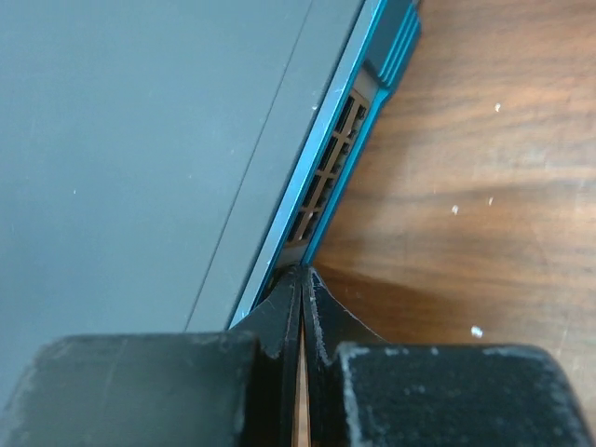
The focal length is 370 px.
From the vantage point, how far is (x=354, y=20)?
0.102 metres

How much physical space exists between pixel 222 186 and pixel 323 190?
0.036 metres

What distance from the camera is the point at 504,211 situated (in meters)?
0.123

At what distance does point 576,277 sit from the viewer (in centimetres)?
11.5

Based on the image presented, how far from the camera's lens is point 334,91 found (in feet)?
0.346

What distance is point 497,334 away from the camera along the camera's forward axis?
126 millimetres

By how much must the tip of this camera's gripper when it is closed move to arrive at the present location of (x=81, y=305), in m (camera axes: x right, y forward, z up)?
(-0.097, 0.011, -0.016)

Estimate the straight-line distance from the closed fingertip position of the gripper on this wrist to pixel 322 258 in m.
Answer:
0.011

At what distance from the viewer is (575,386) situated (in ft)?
0.382

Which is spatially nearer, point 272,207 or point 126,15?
point 272,207

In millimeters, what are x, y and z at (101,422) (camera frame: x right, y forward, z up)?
(-17, 29, -16)

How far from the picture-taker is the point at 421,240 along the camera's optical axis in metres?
0.136

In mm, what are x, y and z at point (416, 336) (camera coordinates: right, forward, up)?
(42, 138, -41)

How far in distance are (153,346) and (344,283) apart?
12.2 centimetres

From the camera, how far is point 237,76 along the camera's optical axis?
121 mm

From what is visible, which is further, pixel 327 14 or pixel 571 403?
pixel 327 14

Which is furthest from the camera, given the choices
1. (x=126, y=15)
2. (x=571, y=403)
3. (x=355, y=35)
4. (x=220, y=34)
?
(x=126, y=15)

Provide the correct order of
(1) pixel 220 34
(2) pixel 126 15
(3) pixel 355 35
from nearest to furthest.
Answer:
(3) pixel 355 35
(1) pixel 220 34
(2) pixel 126 15

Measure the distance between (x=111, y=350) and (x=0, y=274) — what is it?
0.687 ft

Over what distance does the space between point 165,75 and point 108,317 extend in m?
0.100

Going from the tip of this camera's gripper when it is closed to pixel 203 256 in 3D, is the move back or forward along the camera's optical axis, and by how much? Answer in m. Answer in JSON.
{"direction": "back", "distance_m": 0.021}

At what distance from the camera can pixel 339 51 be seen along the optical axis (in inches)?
4.11

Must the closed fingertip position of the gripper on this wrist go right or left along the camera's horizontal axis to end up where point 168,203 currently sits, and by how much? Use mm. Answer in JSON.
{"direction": "left", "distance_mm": 49}

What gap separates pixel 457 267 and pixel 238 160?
0.085 m

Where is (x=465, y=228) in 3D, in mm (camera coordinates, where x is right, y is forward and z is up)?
(57, 129, 0)

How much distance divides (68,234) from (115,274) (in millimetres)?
35

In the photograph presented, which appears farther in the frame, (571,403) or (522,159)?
(522,159)
